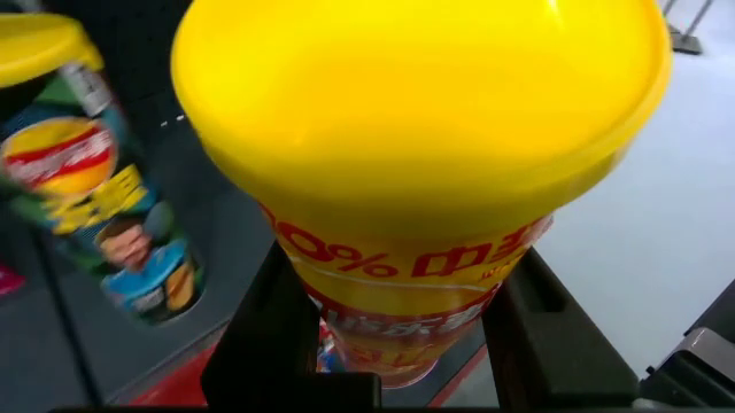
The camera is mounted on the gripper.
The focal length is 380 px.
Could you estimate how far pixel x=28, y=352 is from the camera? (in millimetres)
275 mm
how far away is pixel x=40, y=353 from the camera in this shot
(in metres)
0.274 m
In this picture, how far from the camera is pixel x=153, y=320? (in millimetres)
281 mm
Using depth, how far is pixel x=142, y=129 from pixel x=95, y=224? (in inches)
11.5 in
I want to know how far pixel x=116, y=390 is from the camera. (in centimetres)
25.4 cm
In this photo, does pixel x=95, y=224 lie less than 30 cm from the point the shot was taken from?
yes
